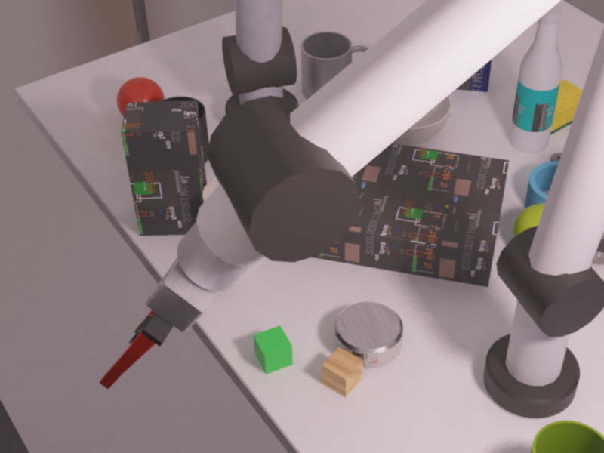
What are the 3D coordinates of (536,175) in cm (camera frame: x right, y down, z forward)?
(33.0, -7.2, 139.4)

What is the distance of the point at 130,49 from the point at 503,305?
0.83m

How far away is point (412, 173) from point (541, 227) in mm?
385

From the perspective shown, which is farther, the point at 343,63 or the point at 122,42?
the point at 122,42

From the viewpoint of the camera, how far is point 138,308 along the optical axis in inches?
99.31

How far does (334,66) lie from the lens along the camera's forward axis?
1.55 meters

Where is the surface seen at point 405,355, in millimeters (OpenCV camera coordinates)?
(127, 159, 1219)

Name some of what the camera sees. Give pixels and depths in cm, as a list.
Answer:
- mug [322, 67]: 155.3 cm
- block [273, 349]: 118.3 cm

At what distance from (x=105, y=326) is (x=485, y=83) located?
1.27 metres

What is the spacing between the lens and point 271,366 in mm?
1196

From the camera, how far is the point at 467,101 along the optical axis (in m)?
1.60

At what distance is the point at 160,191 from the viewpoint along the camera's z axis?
1328 millimetres

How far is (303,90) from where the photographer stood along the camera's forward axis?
1611 millimetres

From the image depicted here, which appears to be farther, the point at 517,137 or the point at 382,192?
the point at 517,137

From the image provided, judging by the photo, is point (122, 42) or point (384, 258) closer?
point (384, 258)

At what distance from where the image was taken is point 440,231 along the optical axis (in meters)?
1.29

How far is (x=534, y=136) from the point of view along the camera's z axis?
4.849 feet

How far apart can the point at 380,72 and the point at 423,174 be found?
0.69 m
